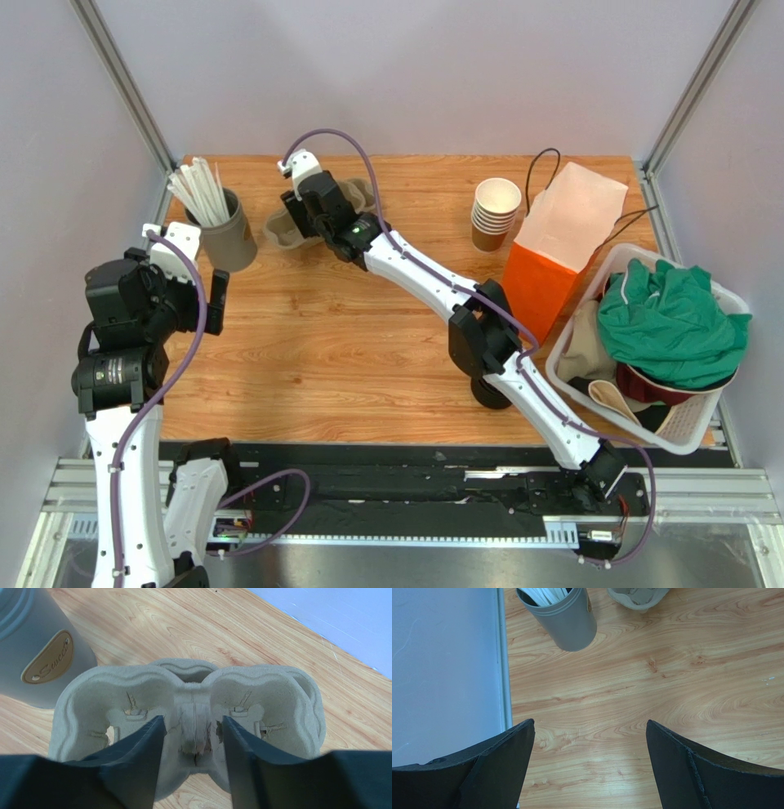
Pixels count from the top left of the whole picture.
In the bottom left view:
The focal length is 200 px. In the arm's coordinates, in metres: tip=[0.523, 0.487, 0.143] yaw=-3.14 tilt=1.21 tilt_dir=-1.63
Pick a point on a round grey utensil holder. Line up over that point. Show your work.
Round grey utensil holder: pixel (18, 644)
Where the gripper would land: (192, 720)
Error right in the image ≈ -0.127 m
Error up in the image ≈ 0.050 m
Image right, in the arm's axes = (cos(yaw), sin(yaw)) = (cos(-3.14), sin(-3.14)) = (-1.000, -0.002)
Image up, in the arm's axes = (-sin(yaw), cos(yaw)) = (0.002, -1.000)
Move = error right × image right + error up × image up = -0.127 × (-1.000, -0.002) + 0.050 × (0.002, -1.000) = (0.127, -0.050) m
Goal = tip + move = (0.523, 0.487) + (0.127, -0.050) = (0.650, 0.437) m
Distance to move = √(0.127² + (-0.050)²) = 0.136 m
Lined up before moving (within 0.02 m)? 0.136 ≥ 0.02, so no
